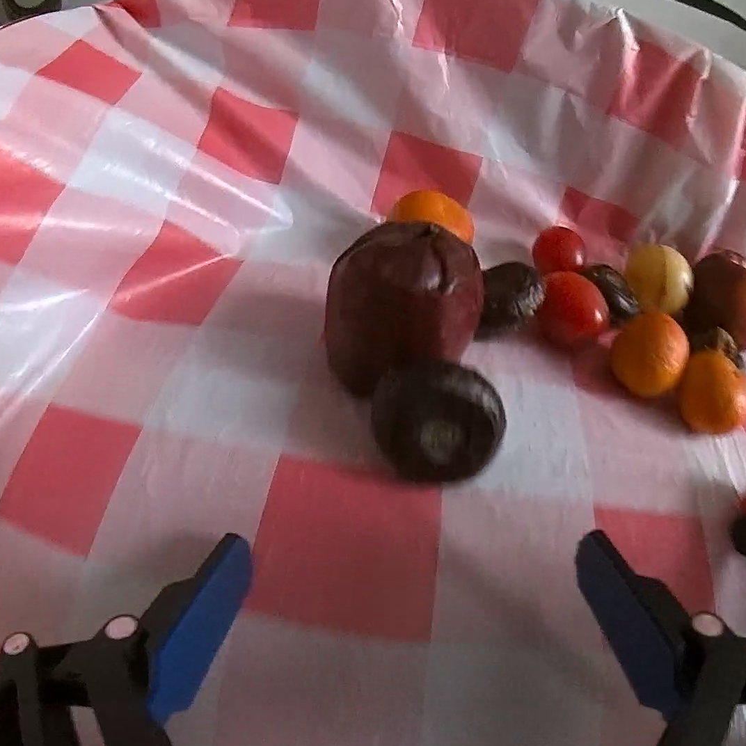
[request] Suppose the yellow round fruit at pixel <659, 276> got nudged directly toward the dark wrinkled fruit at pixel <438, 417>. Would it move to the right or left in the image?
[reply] Left.
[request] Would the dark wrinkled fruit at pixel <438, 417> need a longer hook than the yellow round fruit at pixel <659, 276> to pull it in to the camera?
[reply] No.
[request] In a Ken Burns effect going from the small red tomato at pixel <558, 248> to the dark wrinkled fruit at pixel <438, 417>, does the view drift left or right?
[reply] Left.
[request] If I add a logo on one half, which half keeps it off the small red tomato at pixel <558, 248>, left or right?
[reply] Left.
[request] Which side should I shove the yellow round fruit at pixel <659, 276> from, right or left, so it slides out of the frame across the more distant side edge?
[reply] Right.
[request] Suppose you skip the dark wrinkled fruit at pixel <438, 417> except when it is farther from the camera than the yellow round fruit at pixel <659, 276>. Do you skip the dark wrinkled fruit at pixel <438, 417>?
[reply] Yes.
